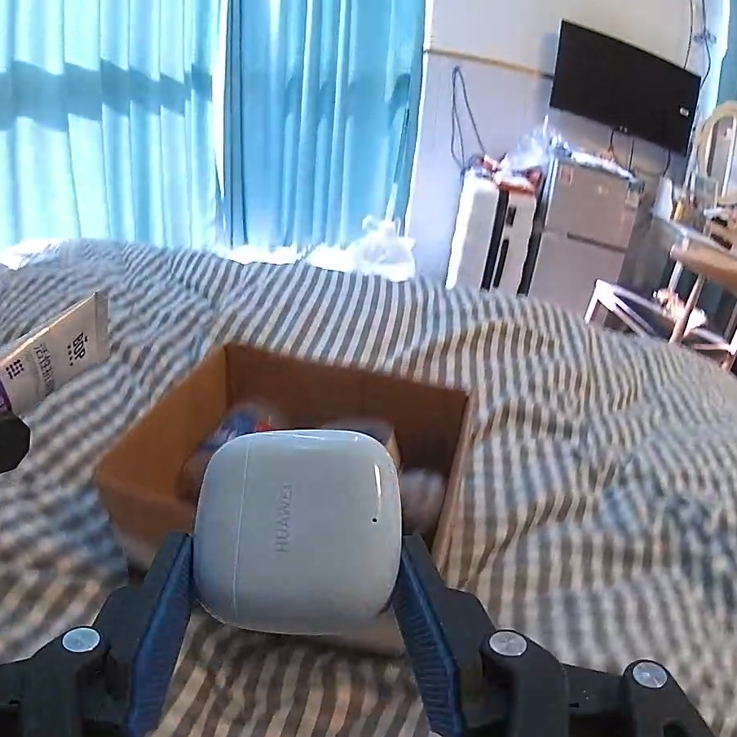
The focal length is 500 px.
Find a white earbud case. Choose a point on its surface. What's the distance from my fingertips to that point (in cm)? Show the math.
Where the fingertips would meet: at (299, 554), depth ~ 12.9 cm
White earbud case: at (296, 537), depth ~ 10.7 cm
Forward = object depth - fingertip depth = 10.7 - 12.9 = -2.2 cm
Right of the fingertips ~ -0.1 cm
Down from the fingertips ~ -1.0 cm
Straight-line distance = sqrt(forward**2 + right**2 + down**2) = sqrt((-2.2)**2 + (-0.1)**2 + (-1.0)**2) = 2.4 cm
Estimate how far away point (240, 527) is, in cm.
11.0
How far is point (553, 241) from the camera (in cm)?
175.3
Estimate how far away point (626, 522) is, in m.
0.36
